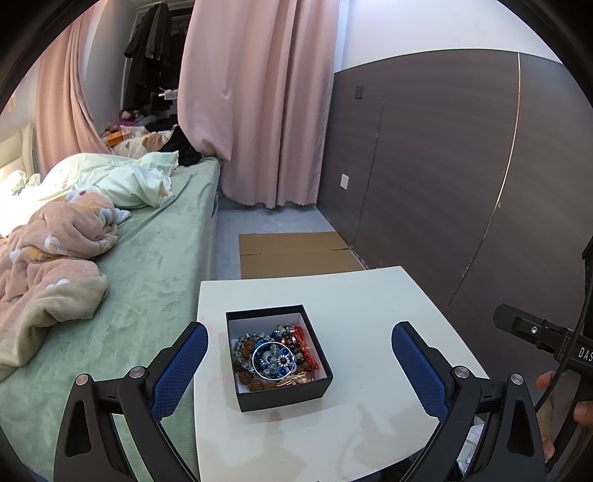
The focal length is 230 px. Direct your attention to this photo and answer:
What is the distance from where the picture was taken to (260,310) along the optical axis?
28.5 cm

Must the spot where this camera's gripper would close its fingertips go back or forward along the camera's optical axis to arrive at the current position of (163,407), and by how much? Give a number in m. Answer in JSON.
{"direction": "back", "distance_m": 0.075}

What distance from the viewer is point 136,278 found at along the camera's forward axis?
0.372 metres

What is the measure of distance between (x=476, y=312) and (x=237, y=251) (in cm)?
119.5

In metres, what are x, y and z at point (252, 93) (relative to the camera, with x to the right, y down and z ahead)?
(-0.305, -1.092, 1.211)

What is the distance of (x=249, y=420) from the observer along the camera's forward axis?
20.8cm

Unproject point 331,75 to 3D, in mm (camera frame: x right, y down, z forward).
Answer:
(244, -1345, 1276)

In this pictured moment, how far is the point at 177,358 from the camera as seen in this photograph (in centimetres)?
7.3

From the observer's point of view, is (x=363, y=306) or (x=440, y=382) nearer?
(x=440, y=382)

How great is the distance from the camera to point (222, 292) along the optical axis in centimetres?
38.2

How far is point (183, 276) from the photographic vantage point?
408 mm

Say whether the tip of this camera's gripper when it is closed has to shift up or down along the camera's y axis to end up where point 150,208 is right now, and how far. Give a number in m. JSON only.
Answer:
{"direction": "up", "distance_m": 0.201}

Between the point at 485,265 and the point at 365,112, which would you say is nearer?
the point at 485,265

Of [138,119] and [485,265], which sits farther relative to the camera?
[138,119]

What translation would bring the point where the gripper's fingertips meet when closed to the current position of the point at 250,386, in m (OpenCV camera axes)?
(-0.055, 0.116, 0.102)

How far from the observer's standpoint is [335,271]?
121.1cm

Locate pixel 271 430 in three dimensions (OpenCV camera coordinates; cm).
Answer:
(-3.0, 19.4, 20.2)

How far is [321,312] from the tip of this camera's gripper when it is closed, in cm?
25.1

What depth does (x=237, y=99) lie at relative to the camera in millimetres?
1235

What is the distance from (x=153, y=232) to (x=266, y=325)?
0.444 m

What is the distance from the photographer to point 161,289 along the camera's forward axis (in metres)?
0.360

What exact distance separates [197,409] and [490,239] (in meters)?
0.811

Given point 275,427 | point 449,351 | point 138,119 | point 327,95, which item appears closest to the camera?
point 275,427

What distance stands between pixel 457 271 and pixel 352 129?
105.1cm

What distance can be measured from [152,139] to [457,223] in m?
1.893

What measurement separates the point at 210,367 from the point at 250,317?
0.089 metres

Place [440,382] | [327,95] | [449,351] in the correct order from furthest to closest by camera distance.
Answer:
[327,95], [449,351], [440,382]
